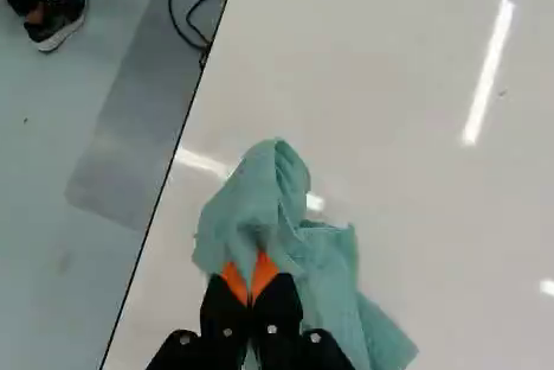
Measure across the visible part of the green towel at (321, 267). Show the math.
Physical span ≈ 18.4 cm
Edge pixels: (222, 189), (396, 326)
Span in the image = sqrt((396 - 222)^2 + (326 - 189)^2) = 221 px
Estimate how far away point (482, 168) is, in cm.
27.3
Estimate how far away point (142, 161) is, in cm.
107.8
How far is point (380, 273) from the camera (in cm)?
26.0
